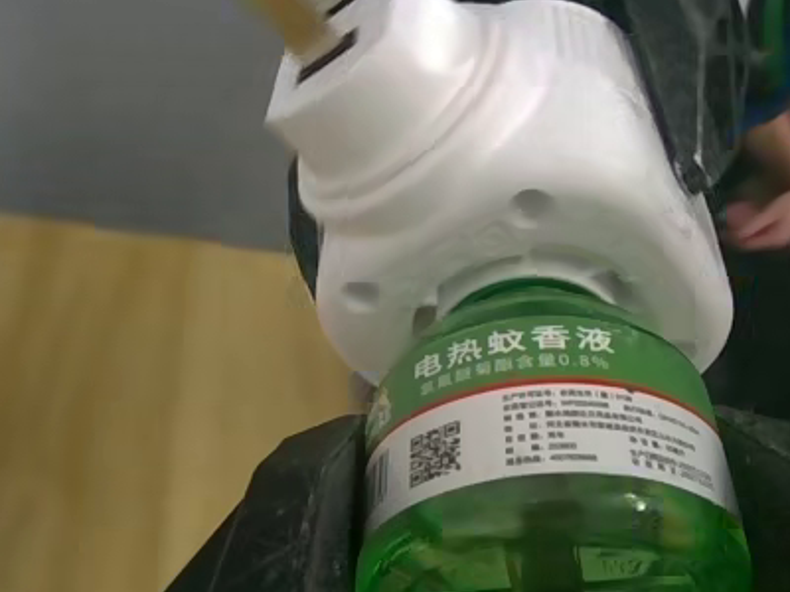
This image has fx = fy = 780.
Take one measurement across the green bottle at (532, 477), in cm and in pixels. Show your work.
True size ≈ 3.7 cm
Edge pixels: (364, 477), (729, 477)
Apparent size = 729 − 364 = 365 px
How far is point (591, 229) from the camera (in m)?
0.091
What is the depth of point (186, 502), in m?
0.407
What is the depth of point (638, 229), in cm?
9.2
